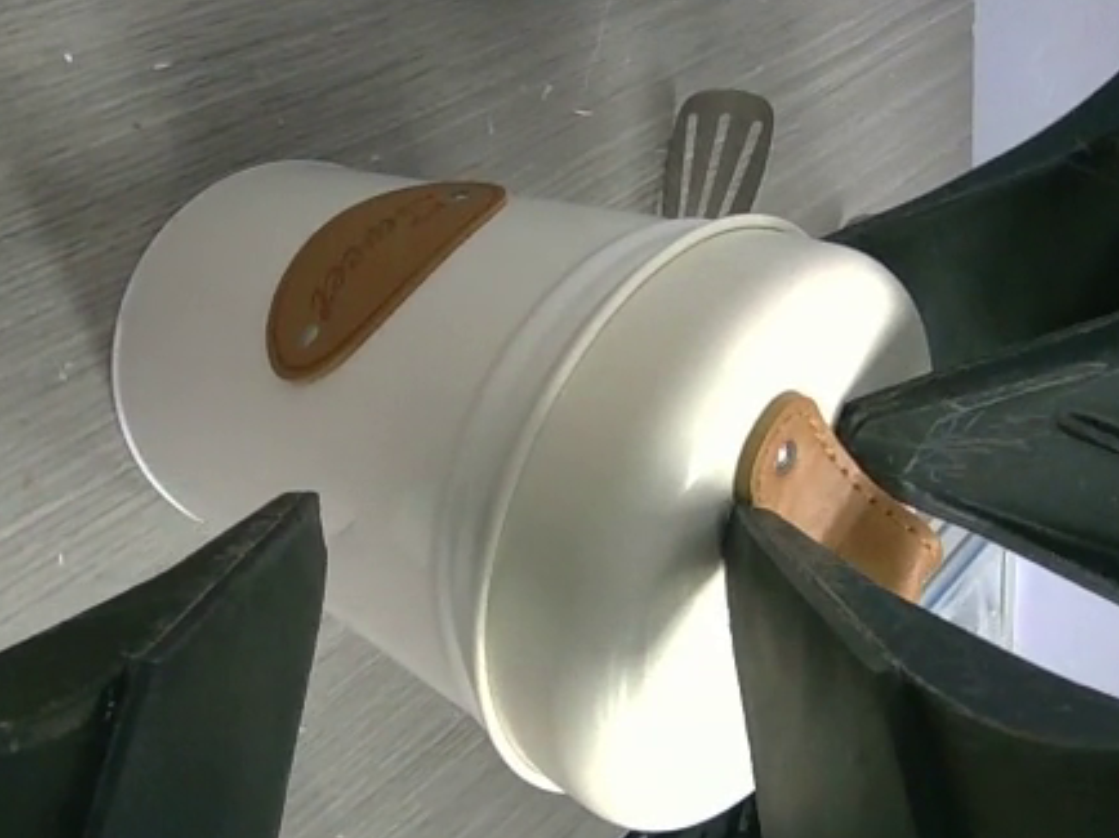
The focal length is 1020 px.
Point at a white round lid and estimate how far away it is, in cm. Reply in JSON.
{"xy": [604, 656], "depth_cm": 14.6}
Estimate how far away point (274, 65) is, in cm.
25.6
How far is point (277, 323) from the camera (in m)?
0.204
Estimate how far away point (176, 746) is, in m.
0.088
